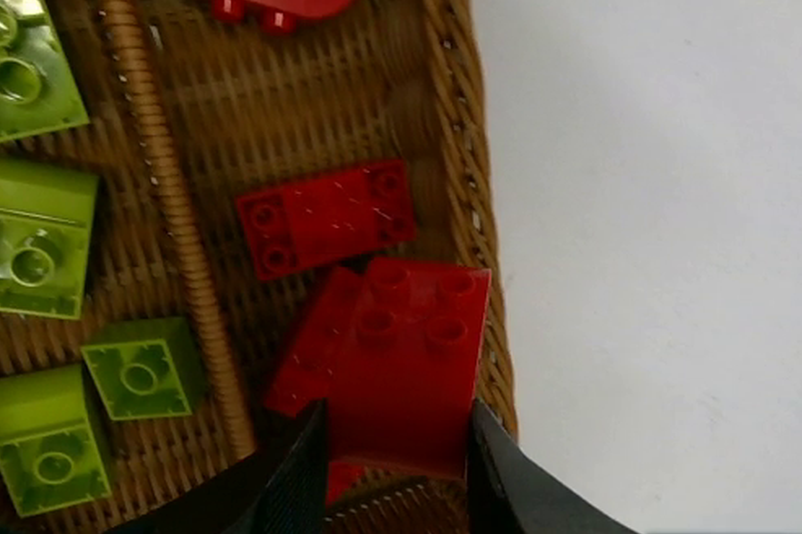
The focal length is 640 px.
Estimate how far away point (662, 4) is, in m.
0.290
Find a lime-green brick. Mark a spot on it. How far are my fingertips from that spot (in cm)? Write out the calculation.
Where the fingertips would meet: at (398, 412), depth ≈ 14.9 cm
Lime-green brick: at (44, 430), depth ≈ 22.2 cm
Ahead = object depth - fingertip depth = 22.2 - 14.9 = 7.3 cm
Right of the fingertips ≈ -12.7 cm
Down from the fingertips ≈ 1.5 cm
Total distance = √(ahead² + right² + down²) = √(7.3² + (-12.7)² + 1.5²) = 14.7 cm
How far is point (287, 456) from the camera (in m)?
0.106
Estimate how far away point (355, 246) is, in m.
0.246
